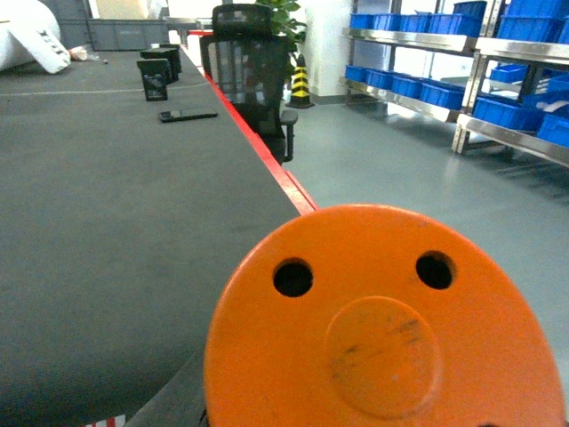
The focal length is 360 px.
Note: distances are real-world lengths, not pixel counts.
Straight-line distance, the spot at pixel <36, 321> to the spot at pixel <190, 188>: 34.2 centimeters.
The depth of the spot at pixel <265, 179> is 69.6 centimeters.
In camera coordinates, the spot at pixel <544, 134> has a depth of 240.6 centimeters.
The distance between the lens and the spot at pixel <190, 188> is 66.1 centimeters.
